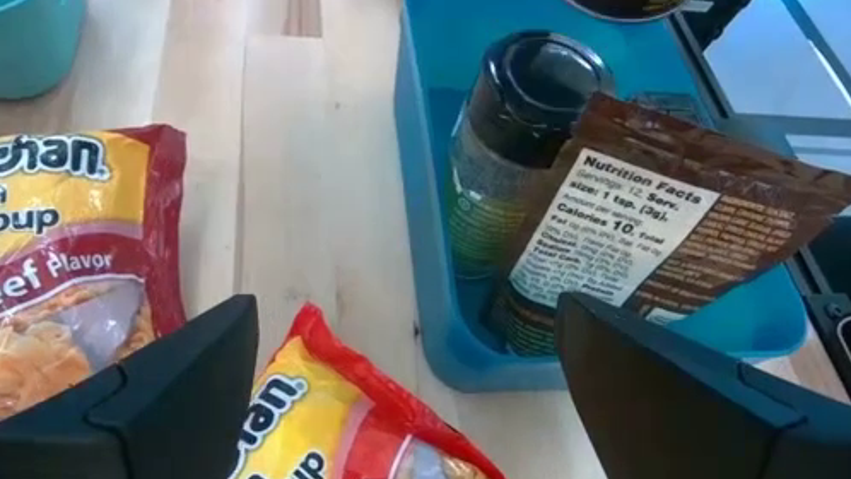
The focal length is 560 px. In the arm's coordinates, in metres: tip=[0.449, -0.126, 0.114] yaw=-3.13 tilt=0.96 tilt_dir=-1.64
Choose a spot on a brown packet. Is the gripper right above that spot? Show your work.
Brown packet: at (667, 226)
Spot straight below the gripper: (367, 429)
Offset right in the picture ≈ 0.085 m
Offset up in the picture ≈ 0.048 m
Picture right, in the arm's axes = (cos(yaw), sin(yaw)) = (cos(-3.13), sin(-3.13)) = (-1.000, -0.012)
Picture up, in the arm's axes = (-sin(yaw), cos(yaw)) = (0.012, -1.000)
Move = offset right × picture right + offset up × picture up = 0.085 × (-1.000, -0.012) + 0.048 × (0.012, -1.000) = (-0.084, -0.049) m
Target = tip + move = (0.449, -0.126) + (-0.084, -0.049) = (0.365, -0.175) m
Distance to move = √((-0.084)² + (-0.049)²) = 0.097 m
Lined up (within 0.02 m)? 0.097 ≥ 0.02, so no
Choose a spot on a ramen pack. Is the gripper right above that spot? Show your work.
Ramen pack: at (363, 457)
Spot straight below the gripper: (367, 429)
Offset right in the picture ≈ -0.002 m
Offset up in the picture ≈ -0.009 m
Picture right, in the arm's axes = (cos(yaw), sin(yaw)) = (cos(-3.13), sin(-3.13)) = (-1.000, -0.012)
Picture up, in the arm's axes = (-sin(yaw), cos(yaw)) = (0.012, -1.000)
Move = offset right × picture right + offset up × picture up = -0.002 × (-1.000, -0.012) + (-0.009) × (0.012, -1.000) = (0.002, 0.009) m
Target = tip + move = (0.449, -0.126) + (0.002, 0.009) = (0.451, -0.117) m
Distance to move = √(0.002² + 0.009²) = 0.009 m
Lined up (within 0.02 m)? 0.009 < 0.02, so yes
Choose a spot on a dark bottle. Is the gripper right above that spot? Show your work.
Dark bottle: at (520, 142)
Spot straight below the gripper: (367, 429)
Offset right in the picture ≈ 0.042 m
Offset up in the picture ≈ 0.076 m
Picture right, in the arm's axes = (cos(yaw), sin(yaw)) = (cos(-3.13), sin(-3.13)) = (-1.000, -0.012)
Picture up, in the arm's axes = (-sin(yaw), cos(yaw)) = (0.012, -1.000)
Move = offset right × picture right + offset up × picture up = 0.042 × (-1.000, -0.012) + 0.076 × (0.012, -1.000) = (-0.041, -0.077) m
Target = tip + move = (0.449, -0.126) + (-0.041, -0.077) = (0.408, -0.203) m
Distance to move = √((-0.041)² + (-0.077)²) = 0.087 m
Lined up (within 0.02 m)? 0.087 ≥ 0.02, so no
